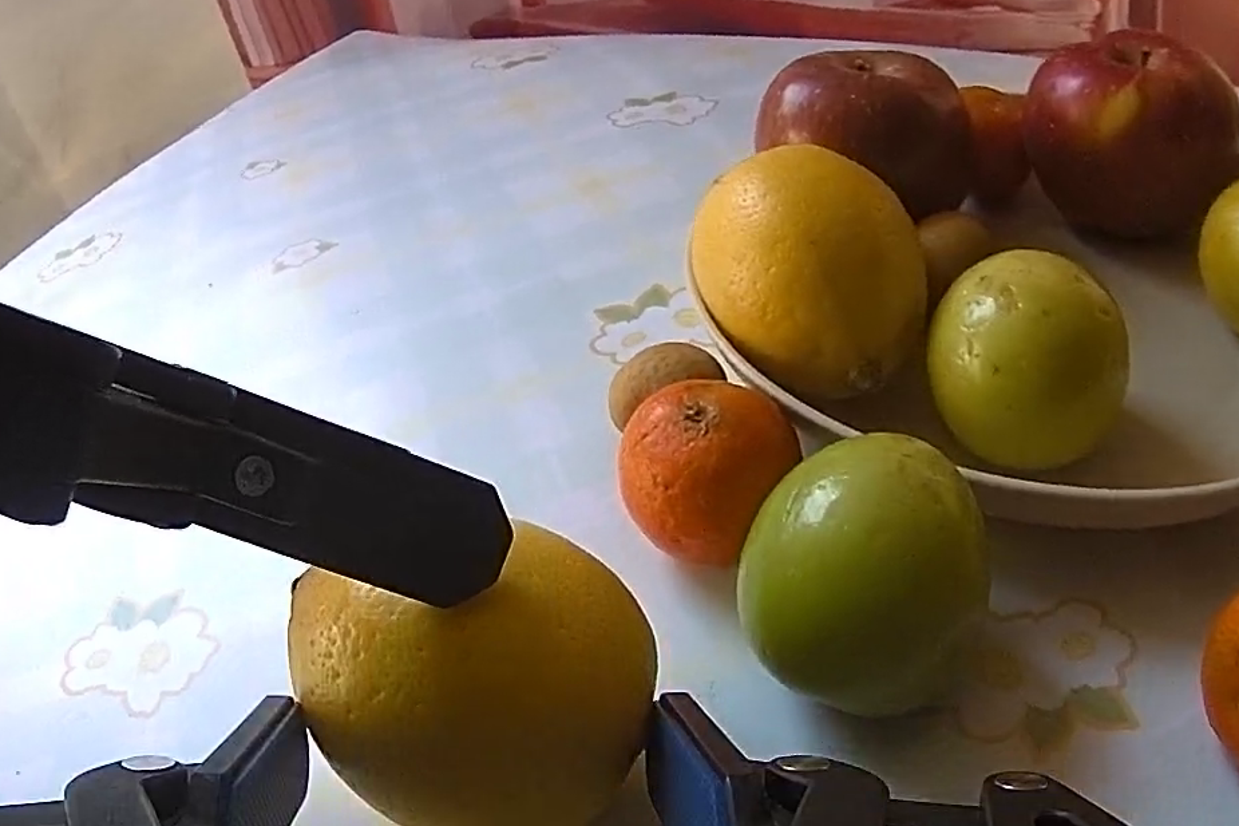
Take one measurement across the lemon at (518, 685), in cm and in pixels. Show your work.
True size ≈ 4.6 cm
Edges: (311, 734), (656, 654)
Size in pixels = √((656 - 311)² + (734 - 654)²) = 354 px
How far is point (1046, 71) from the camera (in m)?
0.237
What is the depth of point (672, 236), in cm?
33.6
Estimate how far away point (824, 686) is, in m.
0.162
